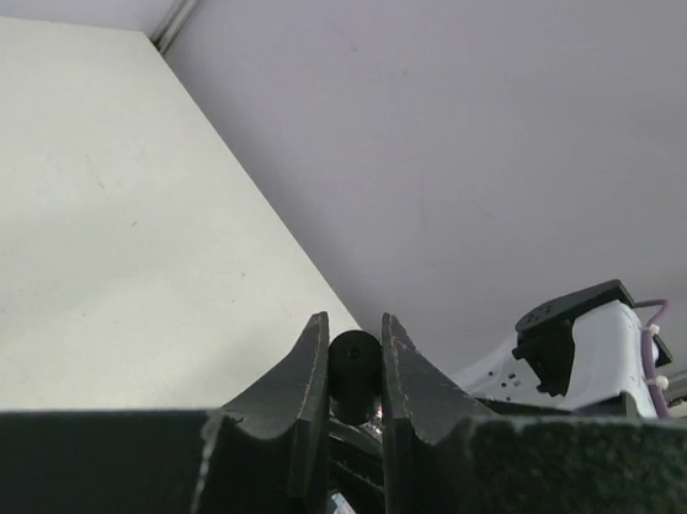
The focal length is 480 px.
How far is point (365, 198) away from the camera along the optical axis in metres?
0.88

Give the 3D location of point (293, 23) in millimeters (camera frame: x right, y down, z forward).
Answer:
(-85, -401, 840)

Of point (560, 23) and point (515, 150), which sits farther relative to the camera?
point (515, 150)

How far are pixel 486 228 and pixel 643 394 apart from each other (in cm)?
49.8

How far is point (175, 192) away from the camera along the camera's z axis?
75.9 centimetres

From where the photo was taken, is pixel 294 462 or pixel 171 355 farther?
pixel 171 355

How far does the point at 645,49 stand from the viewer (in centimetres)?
63.7

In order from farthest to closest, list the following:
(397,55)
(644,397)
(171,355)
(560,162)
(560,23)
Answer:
(397,55)
(560,162)
(560,23)
(171,355)
(644,397)

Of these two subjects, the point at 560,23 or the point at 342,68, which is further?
the point at 342,68

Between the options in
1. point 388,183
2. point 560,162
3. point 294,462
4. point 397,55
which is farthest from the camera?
point 388,183

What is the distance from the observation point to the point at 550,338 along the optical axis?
46.3cm

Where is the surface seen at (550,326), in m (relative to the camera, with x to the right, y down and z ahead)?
(0.205, 0.069, 0.466)

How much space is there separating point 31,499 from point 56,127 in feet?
2.48

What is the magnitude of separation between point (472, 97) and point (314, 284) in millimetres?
416

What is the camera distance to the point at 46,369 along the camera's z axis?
1.642ft

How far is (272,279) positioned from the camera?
0.81 meters

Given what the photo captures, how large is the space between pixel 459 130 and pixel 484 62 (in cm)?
10.8

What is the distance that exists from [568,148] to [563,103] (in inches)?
2.57

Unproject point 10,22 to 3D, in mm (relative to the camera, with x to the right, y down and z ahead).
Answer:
(-469, -330, 702)

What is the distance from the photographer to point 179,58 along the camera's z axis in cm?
95.9

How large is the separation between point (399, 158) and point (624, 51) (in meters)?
0.36

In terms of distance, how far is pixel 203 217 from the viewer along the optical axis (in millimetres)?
774

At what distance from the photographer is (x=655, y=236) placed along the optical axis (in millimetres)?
700
